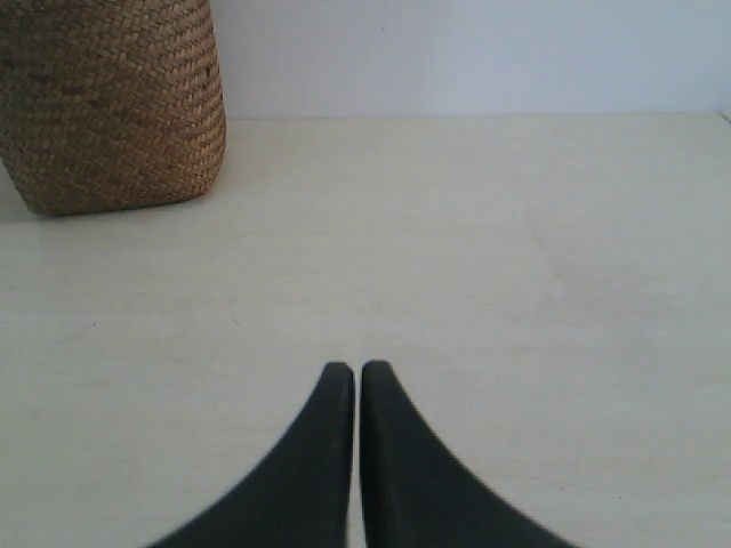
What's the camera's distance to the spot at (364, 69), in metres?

0.63 metres

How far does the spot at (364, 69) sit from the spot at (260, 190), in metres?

0.20 metres

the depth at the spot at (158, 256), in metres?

0.45 metres

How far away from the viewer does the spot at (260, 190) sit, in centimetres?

53 centimetres

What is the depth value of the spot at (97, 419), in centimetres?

32 centimetres

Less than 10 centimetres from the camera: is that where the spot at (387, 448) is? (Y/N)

Y

